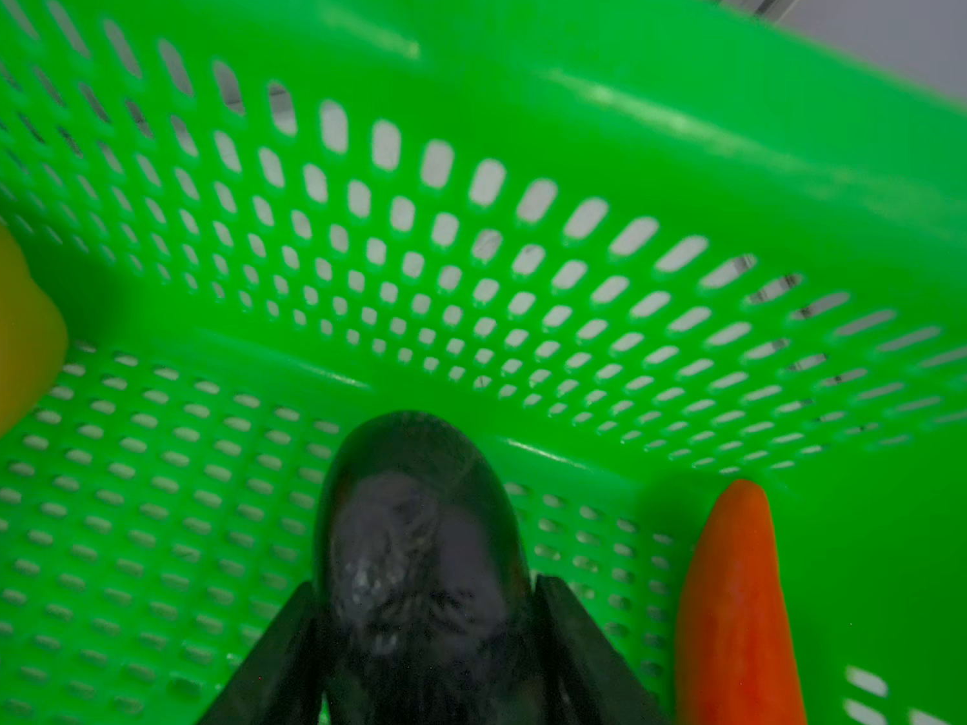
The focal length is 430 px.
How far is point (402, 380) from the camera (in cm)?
12.5
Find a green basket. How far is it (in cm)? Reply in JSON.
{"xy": [560, 213], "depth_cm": 7.3}
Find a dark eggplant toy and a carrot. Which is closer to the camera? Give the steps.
Dark eggplant toy: at (428, 611), depth ≈ 7.0 cm
Carrot: at (737, 678), depth ≈ 10.3 cm
Compare the depths: 7.0 < 10.3
Answer: dark eggplant toy
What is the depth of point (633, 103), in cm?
5.4
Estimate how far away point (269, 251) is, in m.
0.10
